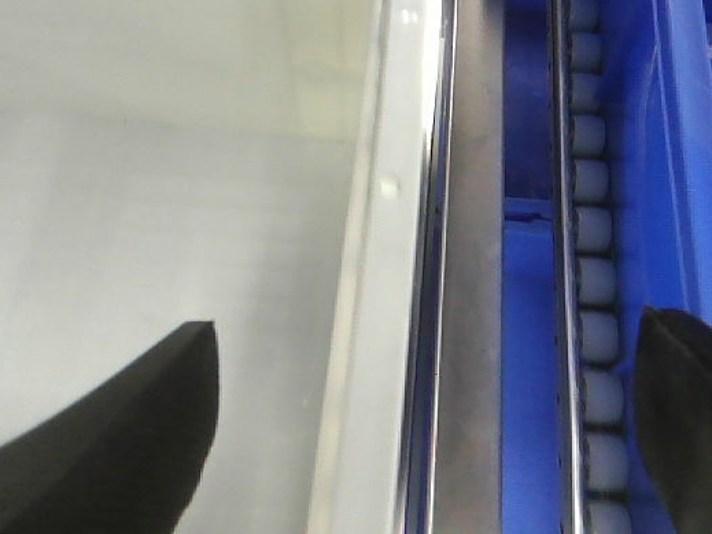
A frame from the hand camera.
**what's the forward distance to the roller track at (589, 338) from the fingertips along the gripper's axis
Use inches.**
roughly 10.0 in

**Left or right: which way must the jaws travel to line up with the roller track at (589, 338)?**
right

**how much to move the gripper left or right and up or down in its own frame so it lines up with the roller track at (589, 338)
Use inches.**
3.8 in right, 6.7 in down

